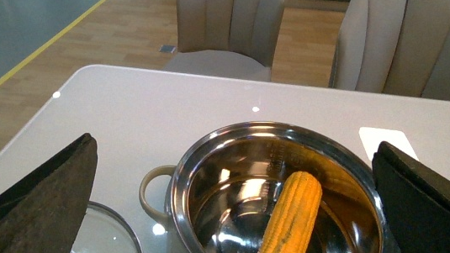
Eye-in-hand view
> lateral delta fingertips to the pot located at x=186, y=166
1 inch to the left
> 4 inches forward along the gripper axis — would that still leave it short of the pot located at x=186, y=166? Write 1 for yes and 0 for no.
1
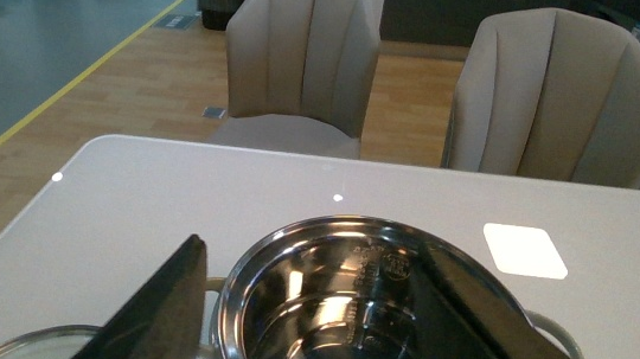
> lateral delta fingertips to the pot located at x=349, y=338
3 inches to the right
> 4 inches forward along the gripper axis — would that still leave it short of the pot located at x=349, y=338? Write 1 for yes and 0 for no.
1
